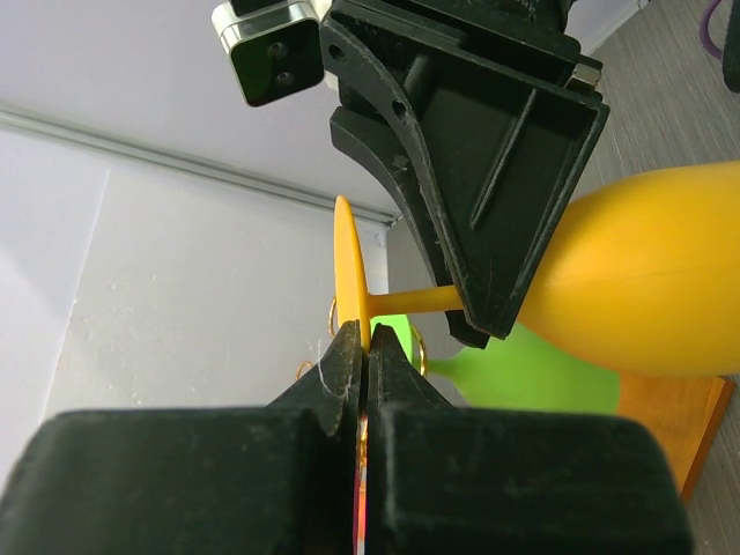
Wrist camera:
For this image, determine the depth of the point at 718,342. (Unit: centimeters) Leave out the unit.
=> 13.9
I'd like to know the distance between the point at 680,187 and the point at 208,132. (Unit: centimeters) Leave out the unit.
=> 81.4
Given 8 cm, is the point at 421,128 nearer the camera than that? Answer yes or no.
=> no
